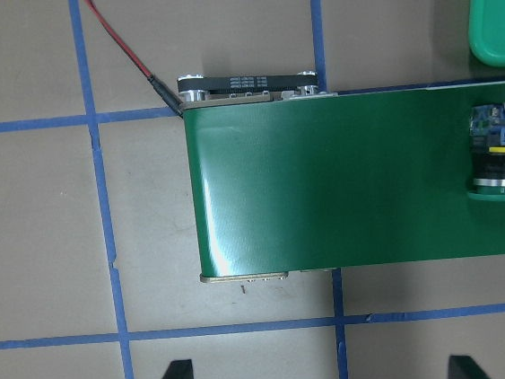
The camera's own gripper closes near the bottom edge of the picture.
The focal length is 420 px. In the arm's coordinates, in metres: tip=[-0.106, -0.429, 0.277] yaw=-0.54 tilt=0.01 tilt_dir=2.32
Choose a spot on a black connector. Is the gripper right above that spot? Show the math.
Black connector: at (169, 98)
Spot straight below the gripper: (303, 255)
Offset right in the picture ≈ -0.129 m
Offset up in the picture ≈ 0.151 m
Picture right, in the arm's axes = (cos(yaw), sin(yaw)) = (cos(-0.54), sin(-0.54)) = (0.858, -0.514)
Picture up, in the arm's axes = (-sin(yaw), cos(yaw)) = (0.514, 0.858)
Move = offset right · picture right + offset up · picture up = -0.129 · (0.858, -0.514) + 0.151 · (0.514, 0.858) = (-0.033, 0.196) m
New position = tip + move = (-0.106, -0.429) + (-0.033, 0.196) = (-0.139, -0.233) m
Length of the move = √((-0.033)² + 0.196²) = 0.199 m
Lined up (within 0.02 m)? 0.199 ≥ 0.02, so no
